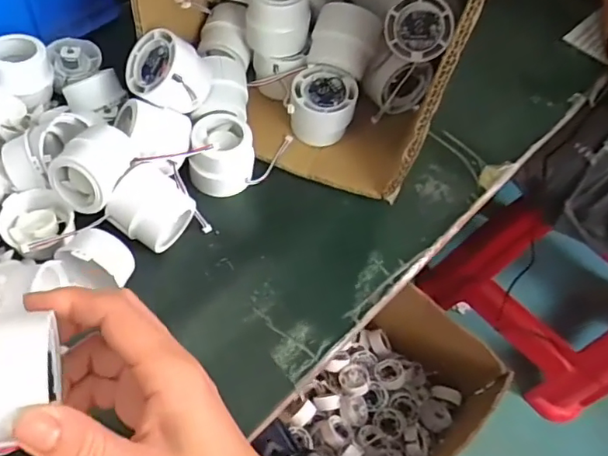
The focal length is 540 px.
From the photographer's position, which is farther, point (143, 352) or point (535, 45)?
point (535, 45)

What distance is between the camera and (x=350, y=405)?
991 mm

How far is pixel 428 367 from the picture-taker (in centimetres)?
110.9

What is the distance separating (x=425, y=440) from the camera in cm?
97.6

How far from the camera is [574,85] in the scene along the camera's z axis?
0.596m

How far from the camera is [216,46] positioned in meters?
0.479

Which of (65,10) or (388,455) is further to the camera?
(388,455)

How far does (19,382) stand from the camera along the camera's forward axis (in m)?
0.200

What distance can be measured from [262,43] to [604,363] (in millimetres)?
900

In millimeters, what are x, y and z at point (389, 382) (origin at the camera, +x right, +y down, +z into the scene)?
(156, 288, 1042)

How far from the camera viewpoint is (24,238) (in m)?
0.384

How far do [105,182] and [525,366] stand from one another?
1.010 meters

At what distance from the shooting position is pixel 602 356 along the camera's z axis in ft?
3.386

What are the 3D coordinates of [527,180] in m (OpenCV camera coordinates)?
(0.336, -0.073, 0.870)

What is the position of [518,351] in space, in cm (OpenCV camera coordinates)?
(41.8, 24.3, 113.5)

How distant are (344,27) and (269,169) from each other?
13.1cm

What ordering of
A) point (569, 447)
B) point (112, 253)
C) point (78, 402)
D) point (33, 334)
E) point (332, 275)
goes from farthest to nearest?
point (569, 447)
point (332, 275)
point (112, 253)
point (78, 402)
point (33, 334)

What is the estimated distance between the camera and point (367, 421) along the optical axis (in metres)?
0.985

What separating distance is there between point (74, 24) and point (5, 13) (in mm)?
75

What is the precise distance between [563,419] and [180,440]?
114.0 cm

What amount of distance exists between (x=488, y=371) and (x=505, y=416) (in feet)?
0.873

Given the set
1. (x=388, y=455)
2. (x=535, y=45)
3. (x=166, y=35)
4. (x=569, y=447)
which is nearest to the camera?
(x=166, y=35)

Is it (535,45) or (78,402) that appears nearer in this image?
(78,402)
